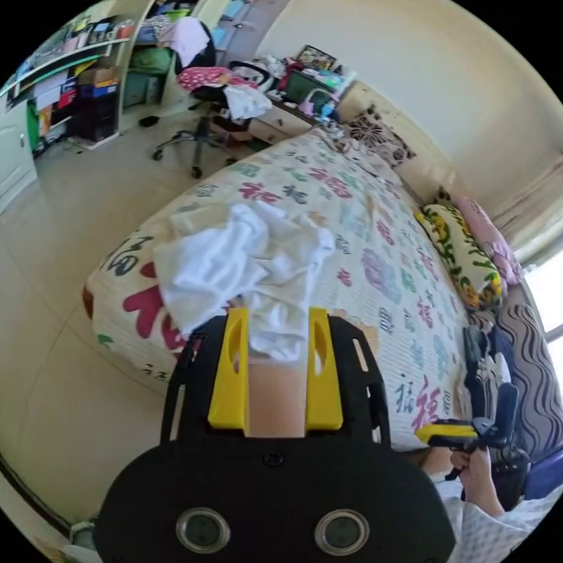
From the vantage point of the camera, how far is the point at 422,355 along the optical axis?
661 mm

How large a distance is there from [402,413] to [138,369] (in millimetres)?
750

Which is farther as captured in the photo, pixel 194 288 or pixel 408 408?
pixel 408 408

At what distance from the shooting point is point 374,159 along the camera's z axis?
1.953 meters

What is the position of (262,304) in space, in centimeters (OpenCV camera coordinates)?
(-4.2, 4.9, 42.0)

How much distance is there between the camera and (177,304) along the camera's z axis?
32.6 centimetres

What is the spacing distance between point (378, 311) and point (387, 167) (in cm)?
226.4

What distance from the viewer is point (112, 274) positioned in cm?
30.1

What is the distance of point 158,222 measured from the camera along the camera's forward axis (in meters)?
0.405

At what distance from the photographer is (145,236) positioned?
37.2 centimetres

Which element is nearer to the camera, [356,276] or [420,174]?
[356,276]

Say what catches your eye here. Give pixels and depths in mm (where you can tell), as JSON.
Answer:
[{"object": "bed", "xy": [388, 269], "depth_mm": 815}, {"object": "white short sleeve", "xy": [248, 262]}, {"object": "tiled floor", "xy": [66, 241]}, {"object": "office chair", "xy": [209, 101]}]

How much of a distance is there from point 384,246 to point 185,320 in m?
0.946

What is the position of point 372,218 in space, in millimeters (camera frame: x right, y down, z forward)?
(519, -370, 1034)

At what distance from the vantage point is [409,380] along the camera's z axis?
0.551 m

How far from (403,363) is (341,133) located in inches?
95.52

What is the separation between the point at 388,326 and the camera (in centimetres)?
61.9

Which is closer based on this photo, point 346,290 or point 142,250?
point 142,250
